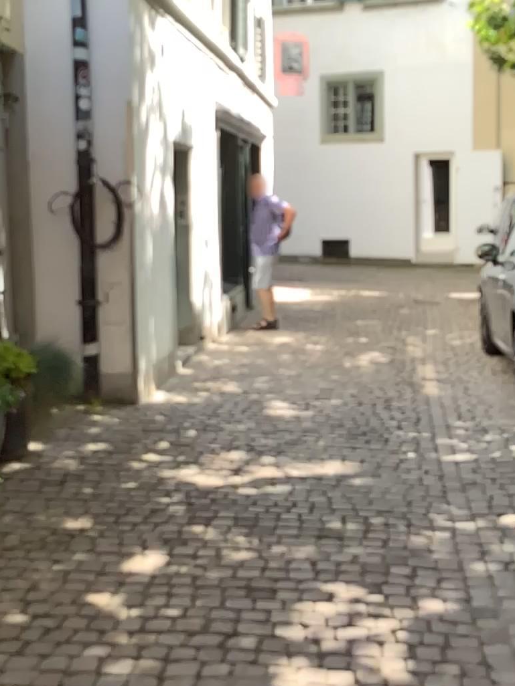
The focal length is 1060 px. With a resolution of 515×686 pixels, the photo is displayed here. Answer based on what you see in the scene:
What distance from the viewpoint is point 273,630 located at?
3.44m

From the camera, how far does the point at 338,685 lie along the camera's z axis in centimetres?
307

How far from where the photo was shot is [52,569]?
3978mm

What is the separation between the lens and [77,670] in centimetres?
316

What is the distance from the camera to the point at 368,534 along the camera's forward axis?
4.42 meters

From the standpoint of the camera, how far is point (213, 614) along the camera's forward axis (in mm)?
3565
